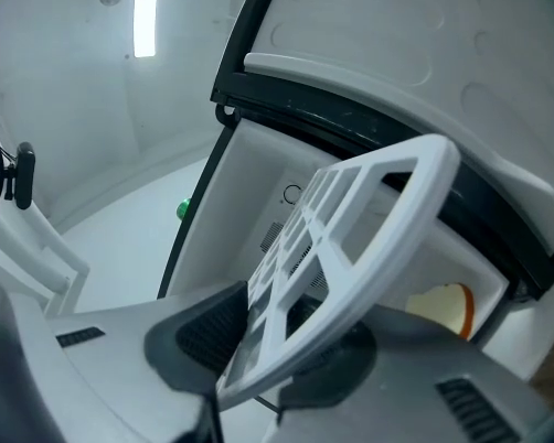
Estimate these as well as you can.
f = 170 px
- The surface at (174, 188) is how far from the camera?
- 1.33 meters
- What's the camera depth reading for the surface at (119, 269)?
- 0.79 meters
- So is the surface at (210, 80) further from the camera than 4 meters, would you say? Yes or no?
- no
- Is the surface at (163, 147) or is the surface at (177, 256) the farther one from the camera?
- the surface at (163, 147)
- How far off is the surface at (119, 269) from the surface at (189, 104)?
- 2.27 meters
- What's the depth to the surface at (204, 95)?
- 1.93 meters
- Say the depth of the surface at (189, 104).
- 1.85 meters
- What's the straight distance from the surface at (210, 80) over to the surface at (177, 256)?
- 2.73 meters
